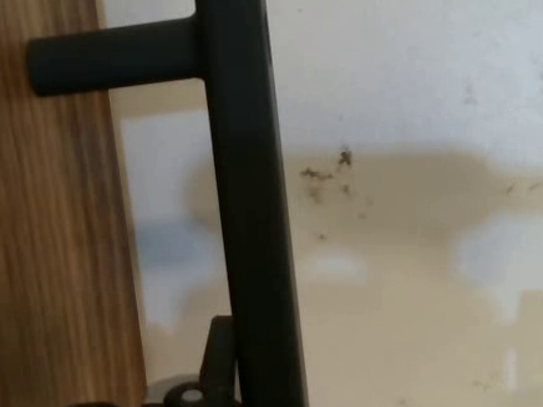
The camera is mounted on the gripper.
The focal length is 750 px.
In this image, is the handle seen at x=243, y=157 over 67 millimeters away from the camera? Yep
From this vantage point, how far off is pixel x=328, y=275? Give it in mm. Approximately 238 millimeters
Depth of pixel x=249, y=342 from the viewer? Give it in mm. Approximately 156 millimeters
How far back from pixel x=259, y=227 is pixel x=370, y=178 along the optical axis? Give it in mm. Approximately 79 millimeters
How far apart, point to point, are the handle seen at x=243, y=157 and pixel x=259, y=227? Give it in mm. Approximately 15 millimeters
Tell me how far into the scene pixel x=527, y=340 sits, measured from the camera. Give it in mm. Approximately 231 millimeters
